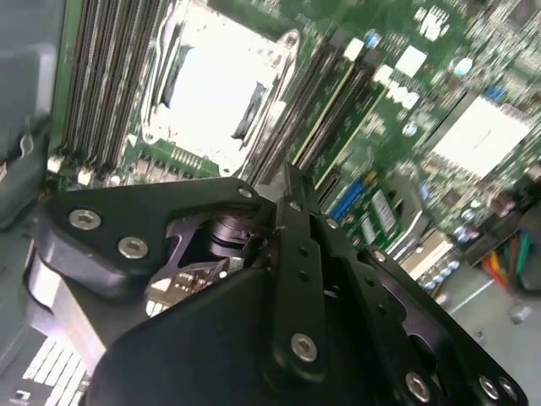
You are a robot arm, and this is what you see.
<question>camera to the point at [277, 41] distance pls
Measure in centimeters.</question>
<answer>18.6 centimeters</answer>
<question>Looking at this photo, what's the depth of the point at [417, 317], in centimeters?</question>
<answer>10.3 centimeters</answer>
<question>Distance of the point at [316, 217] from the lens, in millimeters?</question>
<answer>132 millimeters</answer>
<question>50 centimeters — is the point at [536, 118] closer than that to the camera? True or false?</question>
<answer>true</answer>
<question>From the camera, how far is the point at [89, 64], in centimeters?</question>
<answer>19.6 centimeters</answer>
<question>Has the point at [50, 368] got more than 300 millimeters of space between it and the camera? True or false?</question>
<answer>false</answer>
